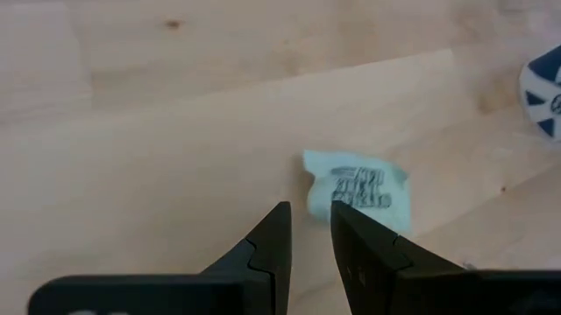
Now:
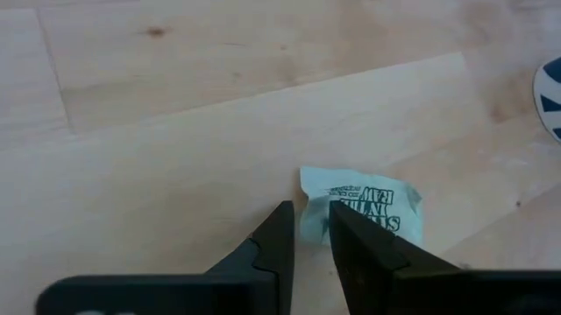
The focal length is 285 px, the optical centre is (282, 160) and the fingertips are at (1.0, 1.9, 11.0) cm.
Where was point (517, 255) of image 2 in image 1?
[503, 235]
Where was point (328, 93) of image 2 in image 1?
[327, 83]
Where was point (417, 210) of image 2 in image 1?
[406, 188]
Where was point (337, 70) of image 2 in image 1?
[335, 63]
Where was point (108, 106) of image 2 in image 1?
[128, 88]
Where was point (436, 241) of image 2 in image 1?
[425, 220]
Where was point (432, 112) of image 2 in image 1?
[423, 103]
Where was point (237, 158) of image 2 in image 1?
[244, 141]
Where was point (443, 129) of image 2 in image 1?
[433, 118]
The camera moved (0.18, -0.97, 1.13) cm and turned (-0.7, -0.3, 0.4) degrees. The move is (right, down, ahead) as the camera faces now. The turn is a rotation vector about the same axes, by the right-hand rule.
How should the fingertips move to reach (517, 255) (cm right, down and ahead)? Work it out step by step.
Same point in image 1: (503, 235)
Lens distortion: small
Corrected for the turn = (503, 235) rotated by (0.7, 0.3, -0.4) degrees = (505, 230)
Shift in y = 230 − 255 = -25 px
Pixels from centre = 230 − 160 = 70 px
Depth = (focal length × move down − pixels from centre × move ahead) / shift = (285 × (-0.97) − 70 × 1.13) / (-25) = (-276.45 − 79.1) / (-25) = -355.55 / (-25) = 14.2 cm
Right of the camera ≈ 11.9 cm
Down from the camera ≈ 4.8 cm
From the fingertips = (right, down, depth) − fingertips = (11.9, 4.8, 14.2) − (1.0, 1.9, 11.0) = (10.9, 2.9, 3.2) cm
Between the fingers? no
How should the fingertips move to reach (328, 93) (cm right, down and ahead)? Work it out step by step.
Same point in image 1: (327, 83)
Lens distortion: small
Corrected for the turn = (327, 83) rotated by (0.7, 0.3, -0.4) degrees = (328, 79)
Shift in y = 79 − 93 = -14 px
Pixels from centre = 79 − 160 = -81 px
Depth = (focal length × move down − pixels from centre × move ahead) / shift = (285 × (-0.97) − (-81) × 1.13) / (-14) = (-276.45 − (-91.53)) / (-14) = -184.92 / (-14) = 13.2 cm
Right of the camera = (x − centre x) × depth / focal length = (328 − 282) × 13.2 / 285 = 2.1 cm
Down from the camera = (y − centre y) × depth / focal length = (93 − 160) × 13.2 / 285 = -3.1 cm
From the fingertips = (right, down, depth) − fingertips = (2.1, -3.1, 13.2) − (1.0, 1.9, 11.0) = (1.1, -5.0, 2.2) cm
Between the fingers? no
